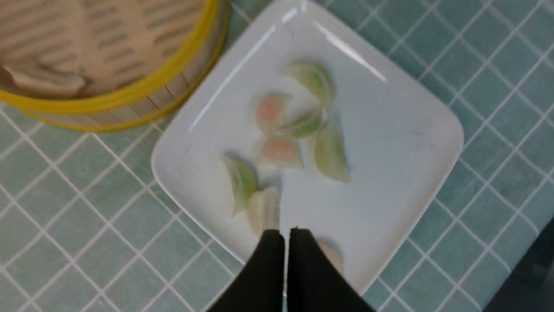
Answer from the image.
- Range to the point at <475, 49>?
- 411 mm.
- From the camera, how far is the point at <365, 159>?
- 387 mm.
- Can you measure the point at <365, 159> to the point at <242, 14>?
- 195 mm.
